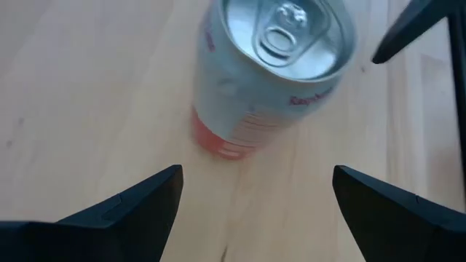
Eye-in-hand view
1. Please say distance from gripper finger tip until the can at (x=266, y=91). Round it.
4 cm
